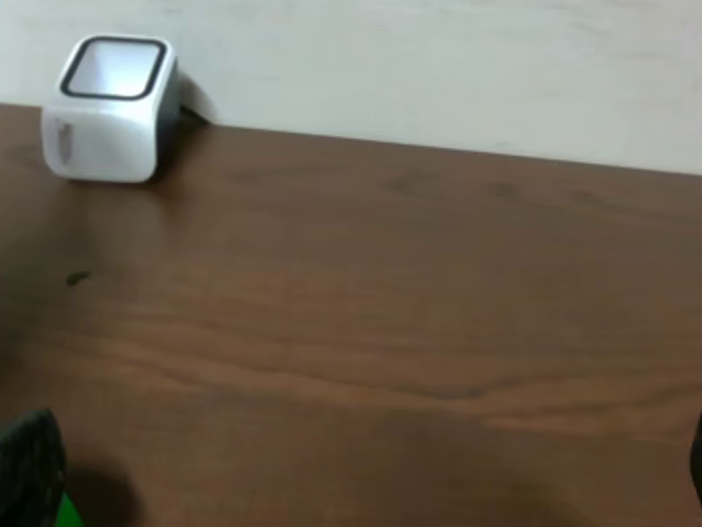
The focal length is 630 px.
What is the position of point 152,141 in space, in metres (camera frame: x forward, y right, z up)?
(0.479, -0.152, 0.094)

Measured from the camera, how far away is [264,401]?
323 millimetres

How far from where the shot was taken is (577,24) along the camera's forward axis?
20.74 inches

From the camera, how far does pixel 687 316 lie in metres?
0.407

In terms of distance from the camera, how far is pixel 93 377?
328 millimetres

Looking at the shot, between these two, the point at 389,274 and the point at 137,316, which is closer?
the point at 137,316

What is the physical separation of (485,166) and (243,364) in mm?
332

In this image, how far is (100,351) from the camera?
344mm

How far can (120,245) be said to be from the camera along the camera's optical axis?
43.0cm

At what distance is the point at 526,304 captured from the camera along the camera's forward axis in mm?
405

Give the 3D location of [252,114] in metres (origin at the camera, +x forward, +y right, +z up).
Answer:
(0.605, -0.095, 0.146)

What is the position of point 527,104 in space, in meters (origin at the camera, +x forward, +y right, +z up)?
(0.571, 0.165, 0.148)

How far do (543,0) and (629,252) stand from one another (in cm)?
22.8

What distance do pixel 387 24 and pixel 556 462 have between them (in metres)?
0.397

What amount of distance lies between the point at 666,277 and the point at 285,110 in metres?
0.366

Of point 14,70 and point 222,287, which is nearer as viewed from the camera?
point 222,287

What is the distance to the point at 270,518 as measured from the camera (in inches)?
10.60

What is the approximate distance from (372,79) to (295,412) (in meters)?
0.357

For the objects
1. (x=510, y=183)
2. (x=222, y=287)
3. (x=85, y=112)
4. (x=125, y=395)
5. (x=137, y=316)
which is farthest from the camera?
(x=510, y=183)

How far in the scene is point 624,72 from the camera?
545 mm

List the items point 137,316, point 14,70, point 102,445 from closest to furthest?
point 102,445
point 137,316
point 14,70

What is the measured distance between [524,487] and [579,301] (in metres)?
0.163

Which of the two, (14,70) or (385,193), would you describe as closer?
(385,193)
